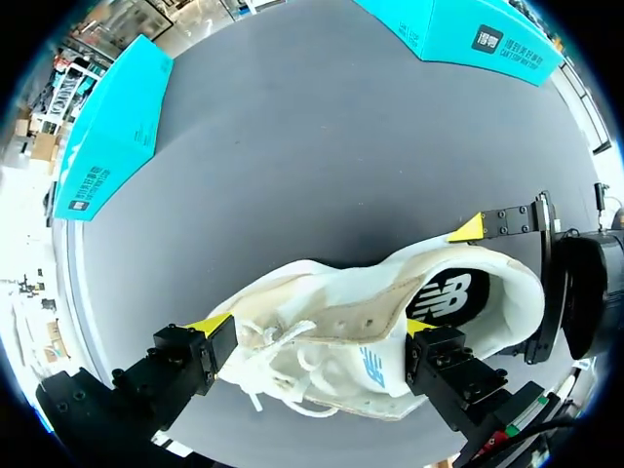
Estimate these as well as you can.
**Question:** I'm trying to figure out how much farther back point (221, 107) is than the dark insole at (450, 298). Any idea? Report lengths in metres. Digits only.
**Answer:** 0.090

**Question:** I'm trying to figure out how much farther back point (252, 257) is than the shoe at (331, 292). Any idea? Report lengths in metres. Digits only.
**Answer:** 0.087

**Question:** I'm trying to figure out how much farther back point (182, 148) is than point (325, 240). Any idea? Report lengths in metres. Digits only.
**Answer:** 0.040

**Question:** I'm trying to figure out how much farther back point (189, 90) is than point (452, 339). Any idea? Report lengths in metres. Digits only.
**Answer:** 0.179

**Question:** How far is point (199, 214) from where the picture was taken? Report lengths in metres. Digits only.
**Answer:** 0.221

